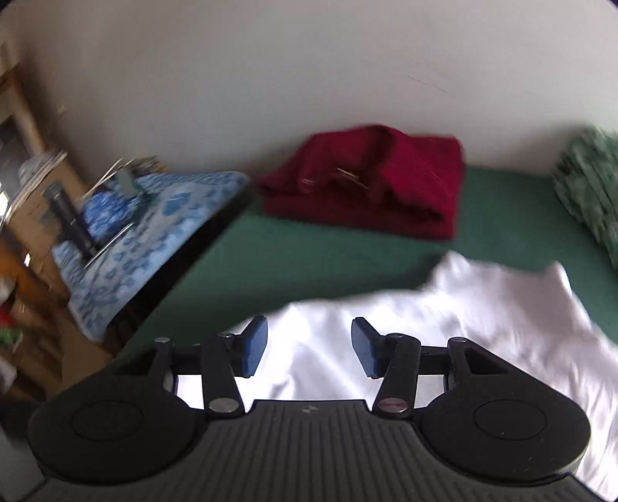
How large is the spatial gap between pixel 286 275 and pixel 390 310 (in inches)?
5.27

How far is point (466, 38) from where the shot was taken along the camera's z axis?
0.26 meters

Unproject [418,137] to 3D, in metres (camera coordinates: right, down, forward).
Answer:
(0.157, -0.165, 0.370)

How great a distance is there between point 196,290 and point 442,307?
29.0cm

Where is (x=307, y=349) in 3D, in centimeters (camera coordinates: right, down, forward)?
(-0.3, 8.7, 24.1)

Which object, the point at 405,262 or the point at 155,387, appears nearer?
the point at 155,387

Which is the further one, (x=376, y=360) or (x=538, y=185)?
(x=538, y=185)

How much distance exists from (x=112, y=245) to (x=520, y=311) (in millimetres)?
722

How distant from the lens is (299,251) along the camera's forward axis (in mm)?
350

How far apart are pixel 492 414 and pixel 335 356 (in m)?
0.19

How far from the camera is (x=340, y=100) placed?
434 mm

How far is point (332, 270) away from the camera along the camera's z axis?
1.036ft

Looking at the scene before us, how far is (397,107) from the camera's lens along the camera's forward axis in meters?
0.40

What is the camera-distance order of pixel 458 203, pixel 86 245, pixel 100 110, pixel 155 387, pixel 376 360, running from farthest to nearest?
pixel 100 110 > pixel 86 245 > pixel 458 203 > pixel 376 360 > pixel 155 387

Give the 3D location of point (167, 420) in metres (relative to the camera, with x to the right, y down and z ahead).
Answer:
(-0.030, 0.036, 0.047)

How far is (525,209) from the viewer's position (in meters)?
0.30

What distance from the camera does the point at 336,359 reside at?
22.8 centimetres

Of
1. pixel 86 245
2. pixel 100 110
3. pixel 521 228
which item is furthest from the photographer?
pixel 100 110

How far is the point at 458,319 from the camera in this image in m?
0.22

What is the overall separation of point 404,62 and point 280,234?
0.32 m

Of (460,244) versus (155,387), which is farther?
(460,244)

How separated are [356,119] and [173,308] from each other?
0.41m

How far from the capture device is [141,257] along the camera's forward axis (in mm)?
464
